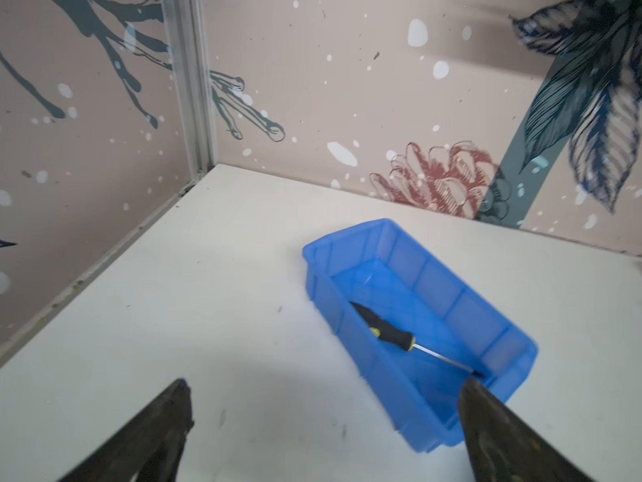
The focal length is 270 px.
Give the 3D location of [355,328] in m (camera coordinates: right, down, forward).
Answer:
(0.031, 0.073, 0.245)

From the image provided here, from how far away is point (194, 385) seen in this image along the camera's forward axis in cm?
23.3

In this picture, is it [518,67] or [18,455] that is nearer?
[18,455]

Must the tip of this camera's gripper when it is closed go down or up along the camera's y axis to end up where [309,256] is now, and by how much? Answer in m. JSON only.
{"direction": "up", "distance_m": 0.034}

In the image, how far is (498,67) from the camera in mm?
400

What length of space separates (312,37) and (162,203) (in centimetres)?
36.1

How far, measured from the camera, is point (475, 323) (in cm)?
28.7

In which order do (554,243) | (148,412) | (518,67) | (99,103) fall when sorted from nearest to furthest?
(148,412)
(99,103)
(518,67)
(554,243)

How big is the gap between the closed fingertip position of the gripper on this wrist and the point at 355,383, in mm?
177

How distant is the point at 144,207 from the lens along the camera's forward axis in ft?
1.44

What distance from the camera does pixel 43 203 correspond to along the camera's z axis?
0.29 m

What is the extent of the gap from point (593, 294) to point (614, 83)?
290 millimetres

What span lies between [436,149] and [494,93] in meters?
0.11

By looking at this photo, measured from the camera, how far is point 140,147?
0.40 meters

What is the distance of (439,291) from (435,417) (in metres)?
0.14

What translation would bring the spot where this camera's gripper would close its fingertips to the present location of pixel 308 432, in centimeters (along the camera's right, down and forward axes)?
(-1.0, 9.4, 12.5)

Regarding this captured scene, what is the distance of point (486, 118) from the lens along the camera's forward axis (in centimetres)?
44.0

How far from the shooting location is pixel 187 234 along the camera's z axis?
365 mm

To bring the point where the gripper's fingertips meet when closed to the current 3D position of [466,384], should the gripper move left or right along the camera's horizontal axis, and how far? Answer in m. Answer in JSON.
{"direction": "right", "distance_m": 0.048}

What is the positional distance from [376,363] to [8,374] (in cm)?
30.0

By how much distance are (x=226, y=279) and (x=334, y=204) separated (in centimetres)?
22.6

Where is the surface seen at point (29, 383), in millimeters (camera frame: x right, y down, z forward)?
(-232, 106, 218)

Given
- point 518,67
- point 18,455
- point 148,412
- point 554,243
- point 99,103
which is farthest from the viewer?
point 554,243

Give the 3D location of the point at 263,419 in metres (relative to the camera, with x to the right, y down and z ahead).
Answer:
(-0.047, 0.135, 0.222)

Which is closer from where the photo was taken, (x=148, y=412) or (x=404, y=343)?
(x=148, y=412)

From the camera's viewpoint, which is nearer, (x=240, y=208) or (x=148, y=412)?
(x=148, y=412)

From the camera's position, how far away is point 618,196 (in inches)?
18.57
